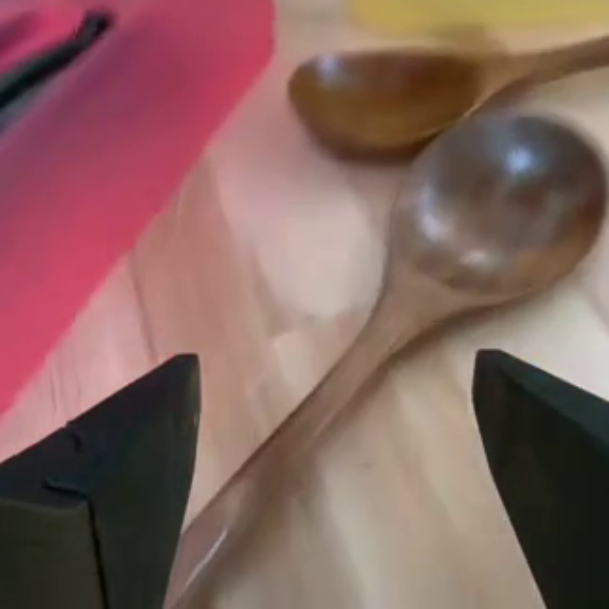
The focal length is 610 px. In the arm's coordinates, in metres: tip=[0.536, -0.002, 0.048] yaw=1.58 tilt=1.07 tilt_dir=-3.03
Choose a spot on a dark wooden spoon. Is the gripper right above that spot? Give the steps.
Dark wooden spoon: at (502, 200)
Spot straight below the gripper: (369, 491)
Error right in the image ≈ 0.045 m
Error up in the image ≈ 0.073 m
Image right, in the arm's axes = (cos(yaw), sin(yaw)) = (cos(1.58), sin(1.58)) = (-0.009, 1.000)
Image up, in the arm's axes = (-sin(yaw), cos(yaw)) = (-1.000, -0.009)
Move = error right × image right + error up × image up = 0.045 × (-0.009, 1.000) + 0.073 × (-1.000, -0.009) = (-0.073, 0.044) m
Goal = tip + move = (0.536, -0.002) + (-0.073, 0.044) = (0.463, 0.042) m
Length of the move = √((-0.073)² + 0.044²) = 0.085 m
Lined up (within 0.02 m)? 0.085 ≥ 0.02, so no
